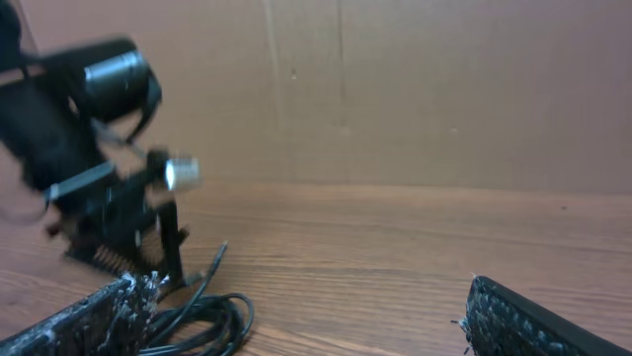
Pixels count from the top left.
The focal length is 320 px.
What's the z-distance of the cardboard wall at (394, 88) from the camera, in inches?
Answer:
22.5in
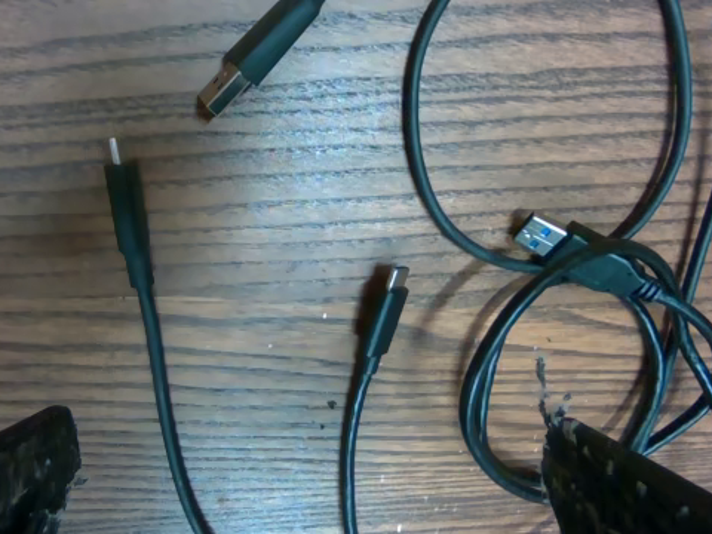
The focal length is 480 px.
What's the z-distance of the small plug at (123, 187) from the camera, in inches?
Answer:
4.9in
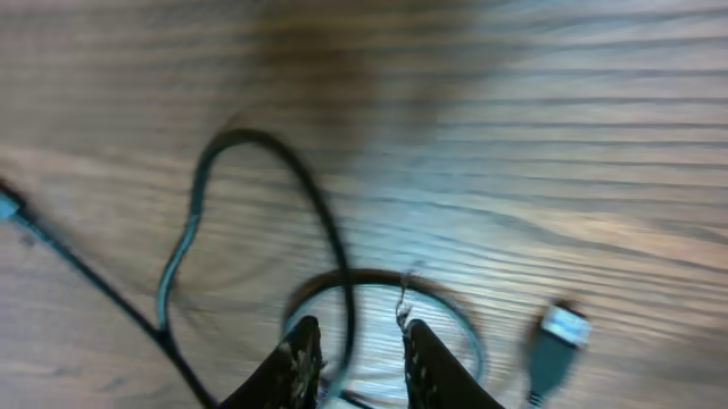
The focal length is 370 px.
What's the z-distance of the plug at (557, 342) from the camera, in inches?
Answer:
6.0in
